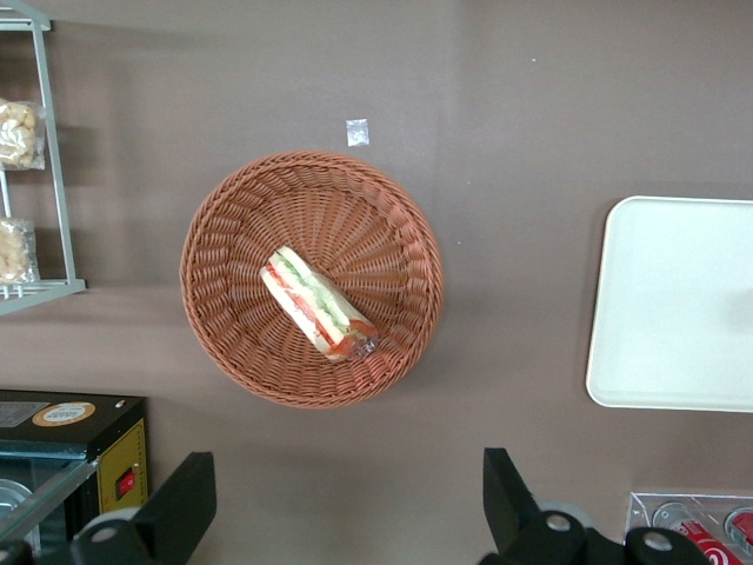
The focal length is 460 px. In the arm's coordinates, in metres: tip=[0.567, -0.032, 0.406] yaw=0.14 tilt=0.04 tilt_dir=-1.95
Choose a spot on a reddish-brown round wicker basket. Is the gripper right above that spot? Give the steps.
Reddish-brown round wicker basket: at (235, 352)
Where the gripper would land: (374, 267)
Error right in the picture ≈ -0.167 m
Error up in the picture ≈ -0.099 m
Picture right, in the arm's axes = (cos(yaw), sin(yaw)) = (cos(0.14), sin(0.14)) = (0.990, 0.140)
Picture up, in the arm's axes = (-sin(yaw), cos(yaw)) = (-0.140, 0.990)
Move = error right · picture right + error up · picture up = -0.167 · (0.990, 0.140) + (-0.099) · (-0.140, 0.990) = (-0.151, -0.121) m
Goal = tip + move = (0.567, -0.032) + (-0.151, -0.121) = (0.416, -0.153) m
Length of the move = √((-0.151)² + (-0.121)²) = 0.193 m
Lined up (within 0.02 m)? 0.193 ≥ 0.02, so no
